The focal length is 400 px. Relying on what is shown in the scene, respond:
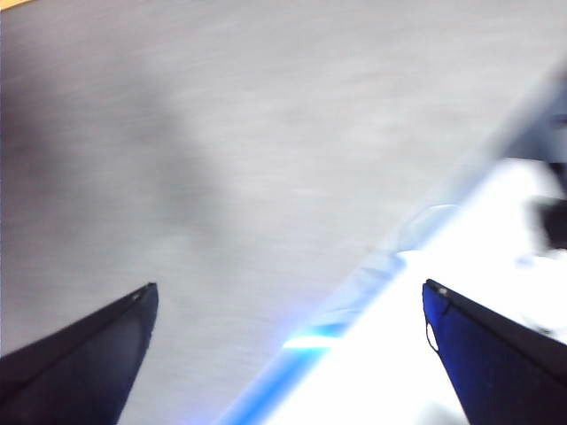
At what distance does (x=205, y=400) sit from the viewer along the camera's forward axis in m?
0.254

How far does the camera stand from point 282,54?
31.5cm

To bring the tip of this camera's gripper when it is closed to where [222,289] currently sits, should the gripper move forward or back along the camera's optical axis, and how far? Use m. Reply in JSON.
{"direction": "forward", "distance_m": 0.137}

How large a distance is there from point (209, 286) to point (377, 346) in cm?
15.0

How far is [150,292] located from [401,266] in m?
0.275

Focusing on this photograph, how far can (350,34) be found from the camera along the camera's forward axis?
351 millimetres

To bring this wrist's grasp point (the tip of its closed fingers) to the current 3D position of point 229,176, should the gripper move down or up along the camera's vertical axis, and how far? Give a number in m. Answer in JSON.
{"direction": "up", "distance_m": 0.052}

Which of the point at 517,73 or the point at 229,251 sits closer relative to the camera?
the point at 229,251

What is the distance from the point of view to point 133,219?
24.8cm

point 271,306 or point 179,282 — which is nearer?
point 179,282

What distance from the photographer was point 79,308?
0.228m

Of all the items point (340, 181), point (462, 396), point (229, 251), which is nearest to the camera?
point (462, 396)

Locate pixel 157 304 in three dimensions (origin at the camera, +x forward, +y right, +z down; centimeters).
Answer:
(11.2, -3.7, 2.5)

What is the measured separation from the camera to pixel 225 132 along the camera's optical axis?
0.284 metres

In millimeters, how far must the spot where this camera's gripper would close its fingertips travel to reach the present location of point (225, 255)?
147

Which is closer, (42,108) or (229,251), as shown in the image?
(42,108)

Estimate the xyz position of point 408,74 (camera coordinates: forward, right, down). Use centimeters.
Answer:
(38.0, 11.2, -13.0)

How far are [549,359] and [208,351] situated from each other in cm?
22.2

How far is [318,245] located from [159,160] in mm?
131

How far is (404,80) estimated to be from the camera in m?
0.376

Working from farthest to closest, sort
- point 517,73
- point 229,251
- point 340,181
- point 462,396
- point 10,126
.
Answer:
1. point 517,73
2. point 340,181
3. point 229,251
4. point 10,126
5. point 462,396

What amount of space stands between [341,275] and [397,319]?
66mm

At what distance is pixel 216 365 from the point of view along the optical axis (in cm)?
26.1

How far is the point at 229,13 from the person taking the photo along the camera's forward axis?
297mm

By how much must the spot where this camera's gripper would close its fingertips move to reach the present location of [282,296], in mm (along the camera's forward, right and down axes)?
(157, -6, 33)

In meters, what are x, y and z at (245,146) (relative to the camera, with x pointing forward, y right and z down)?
(0.291, -0.032, -0.048)

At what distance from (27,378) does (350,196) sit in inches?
11.19
